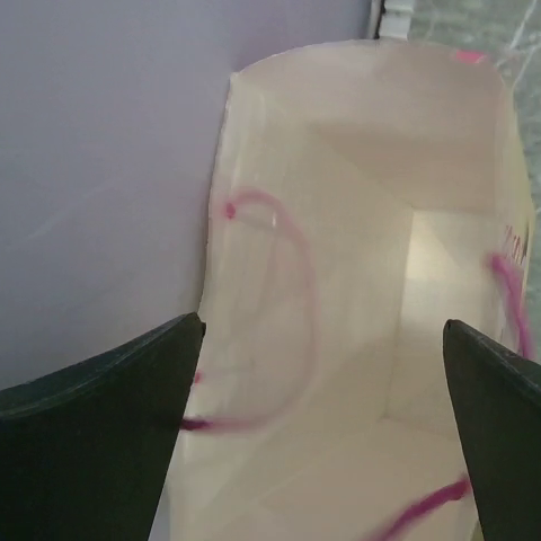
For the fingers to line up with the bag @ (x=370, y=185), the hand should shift 29 mm right.
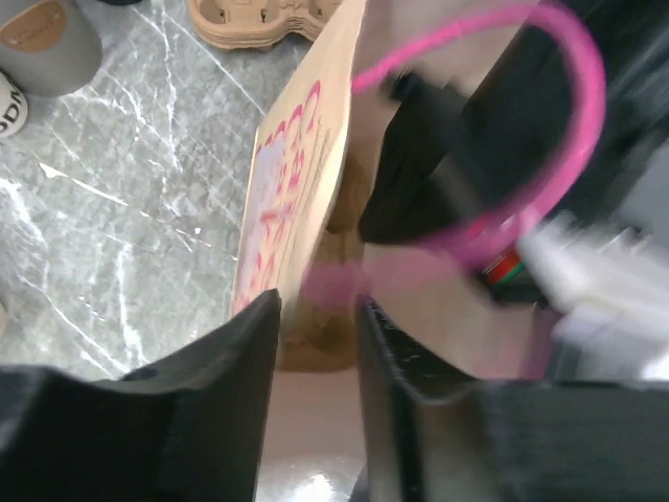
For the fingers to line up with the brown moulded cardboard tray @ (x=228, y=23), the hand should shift 106 mm left.
